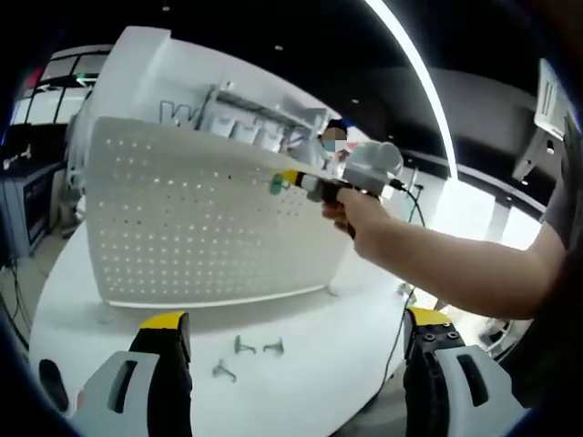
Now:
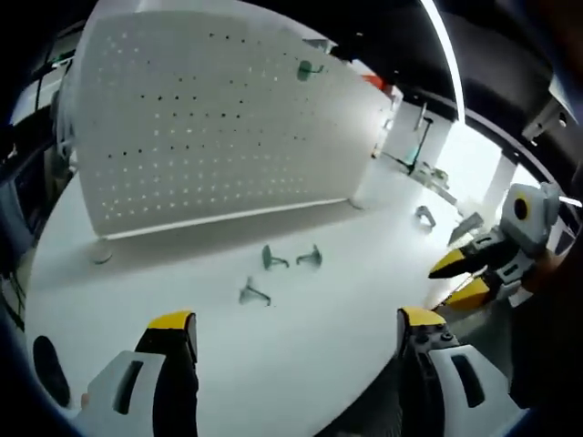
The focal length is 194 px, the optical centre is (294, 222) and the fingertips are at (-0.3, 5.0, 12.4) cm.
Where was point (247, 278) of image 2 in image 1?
[218, 360]
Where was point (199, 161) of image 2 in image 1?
[186, 251]
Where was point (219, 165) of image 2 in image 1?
[204, 256]
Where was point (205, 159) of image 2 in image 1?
[192, 250]
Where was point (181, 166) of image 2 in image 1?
[172, 253]
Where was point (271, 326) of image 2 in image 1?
[235, 397]
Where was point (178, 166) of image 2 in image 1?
[169, 253]
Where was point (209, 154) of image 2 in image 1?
[195, 246]
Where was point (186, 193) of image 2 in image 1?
[176, 275]
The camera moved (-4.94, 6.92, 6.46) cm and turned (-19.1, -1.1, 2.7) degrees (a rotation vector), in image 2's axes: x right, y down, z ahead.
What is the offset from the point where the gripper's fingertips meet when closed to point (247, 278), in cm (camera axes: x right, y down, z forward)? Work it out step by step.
In image 1: (218, 360)
Lens distortion: too large to triangulate
Estimated depth ≈ 28.0 cm
Right of the camera ≈ -7.1 cm
Down from the camera ≈ 8.4 cm
Offset = (right, down, depth) − fingertips = (-7.1, 8.4, 28.0) − (-0.3, 5.0, 12.4) = (-6.8, 3.4, 15.6) cm
Would the fingertips close on that exact spot? no
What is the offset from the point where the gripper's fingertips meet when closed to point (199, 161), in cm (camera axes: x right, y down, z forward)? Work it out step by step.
In image 1: (186, 251)
Lens distortion: too large to triangulate
Estimated depth ≈ 27.6 cm
Right of the camera ≈ -15.4 cm
Down from the camera ≈ -9.9 cm
Offset = (right, down, depth) − fingertips = (-15.4, -9.9, 27.6) − (-0.3, 5.0, 12.4) = (-15.1, -14.9, 15.2) cm
Would the fingertips close on that exact spot? no
